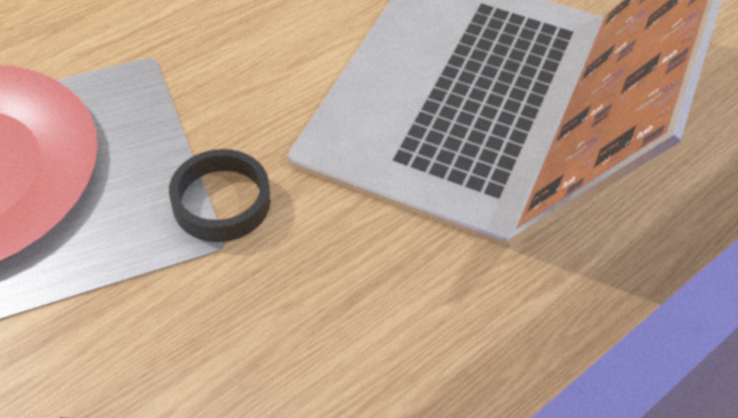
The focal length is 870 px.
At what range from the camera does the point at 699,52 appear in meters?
0.686

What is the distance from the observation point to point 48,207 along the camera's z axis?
80.5 cm

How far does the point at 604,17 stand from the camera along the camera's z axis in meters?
0.983

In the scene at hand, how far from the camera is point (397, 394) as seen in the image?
2.368 ft

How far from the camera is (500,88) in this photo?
921 mm

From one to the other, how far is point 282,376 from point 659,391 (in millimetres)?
502

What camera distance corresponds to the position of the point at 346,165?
0.851 meters

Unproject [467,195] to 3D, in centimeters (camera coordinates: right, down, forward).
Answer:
(9.4, -1.3, 83.4)

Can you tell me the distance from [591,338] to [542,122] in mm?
242

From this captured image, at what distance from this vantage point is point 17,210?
807 mm

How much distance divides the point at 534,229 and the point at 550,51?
270 mm

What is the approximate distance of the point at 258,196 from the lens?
80.6 centimetres

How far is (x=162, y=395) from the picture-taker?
0.714 meters

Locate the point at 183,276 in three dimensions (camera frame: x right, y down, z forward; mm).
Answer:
(-166, 60, 783)

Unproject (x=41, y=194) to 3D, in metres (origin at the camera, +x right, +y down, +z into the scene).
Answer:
(-0.305, -0.013, 0.816)

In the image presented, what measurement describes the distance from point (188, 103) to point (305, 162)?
15.3cm
